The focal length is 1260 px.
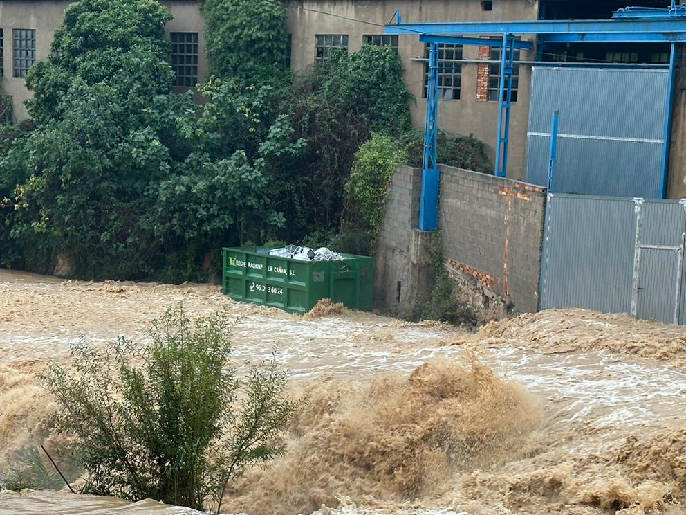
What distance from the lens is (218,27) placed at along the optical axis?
34.6 m

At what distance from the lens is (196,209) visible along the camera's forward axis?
3186cm

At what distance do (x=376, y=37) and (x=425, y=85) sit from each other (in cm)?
218

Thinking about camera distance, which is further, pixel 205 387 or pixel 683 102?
pixel 683 102

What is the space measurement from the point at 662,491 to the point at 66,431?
7.06 meters

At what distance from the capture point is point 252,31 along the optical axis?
111ft

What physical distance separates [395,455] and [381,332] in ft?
25.3

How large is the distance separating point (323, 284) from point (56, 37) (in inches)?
520

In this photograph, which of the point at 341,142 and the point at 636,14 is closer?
the point at 636,14

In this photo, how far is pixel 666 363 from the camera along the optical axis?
65.1ft

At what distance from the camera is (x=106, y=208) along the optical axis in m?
33.4

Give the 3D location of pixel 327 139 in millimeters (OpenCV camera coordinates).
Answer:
(-402, -3014, 32333)

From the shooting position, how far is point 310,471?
17188 mm

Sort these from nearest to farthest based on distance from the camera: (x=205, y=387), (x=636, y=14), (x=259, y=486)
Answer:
(x=205, y=387) → (x=259, y=486) → (x=636, y=14)

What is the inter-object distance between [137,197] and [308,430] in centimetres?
1632

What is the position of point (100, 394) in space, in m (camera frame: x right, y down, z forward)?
(-2.87, 1.62, 14.75)

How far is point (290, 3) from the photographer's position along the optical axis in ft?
113

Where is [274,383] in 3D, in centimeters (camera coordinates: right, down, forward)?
(-84, 152, 1521)

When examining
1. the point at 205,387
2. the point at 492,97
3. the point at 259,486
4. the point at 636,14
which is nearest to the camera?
the point at 205,387

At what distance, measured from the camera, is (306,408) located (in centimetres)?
1884

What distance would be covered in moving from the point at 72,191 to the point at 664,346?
18.1 m

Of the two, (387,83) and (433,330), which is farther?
(387,83)

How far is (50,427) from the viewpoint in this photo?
1878 centimetres
